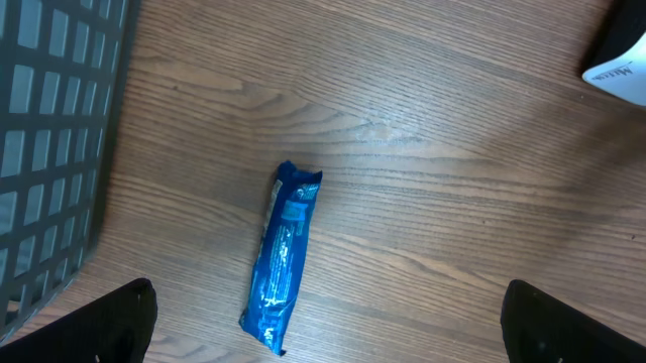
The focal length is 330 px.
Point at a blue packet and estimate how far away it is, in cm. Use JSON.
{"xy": [279, 265], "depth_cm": 30.8}
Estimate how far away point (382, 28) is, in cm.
31.9
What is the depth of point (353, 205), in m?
0.343
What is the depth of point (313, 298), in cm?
35.7
